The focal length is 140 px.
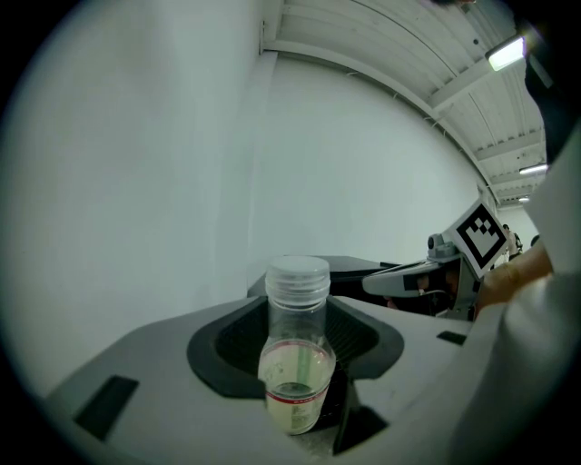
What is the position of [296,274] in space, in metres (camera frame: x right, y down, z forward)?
(0.002, 0.029, 0.087)

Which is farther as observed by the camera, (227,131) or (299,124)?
(299,124)

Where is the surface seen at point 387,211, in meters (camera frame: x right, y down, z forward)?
(0.640, -0.132, 0.827)

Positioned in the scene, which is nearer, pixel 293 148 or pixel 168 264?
pixel 168 264

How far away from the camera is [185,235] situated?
1.182 ft

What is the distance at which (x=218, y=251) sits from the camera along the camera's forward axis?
1.849ft

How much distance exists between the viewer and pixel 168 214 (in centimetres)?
27.7

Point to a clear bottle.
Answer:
[295,367]

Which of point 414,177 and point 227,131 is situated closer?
point 227,131

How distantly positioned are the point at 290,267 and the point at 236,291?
597 millimetres

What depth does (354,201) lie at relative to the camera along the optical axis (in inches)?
30.60

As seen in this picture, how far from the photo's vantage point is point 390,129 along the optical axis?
2.912 ft

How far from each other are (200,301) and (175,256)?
0.743ft

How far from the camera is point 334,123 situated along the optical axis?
777 mm

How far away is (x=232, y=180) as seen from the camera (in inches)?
23.46

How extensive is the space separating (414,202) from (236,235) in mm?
1302

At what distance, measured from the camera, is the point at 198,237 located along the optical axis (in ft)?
1.443

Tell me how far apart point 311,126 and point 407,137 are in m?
1.008
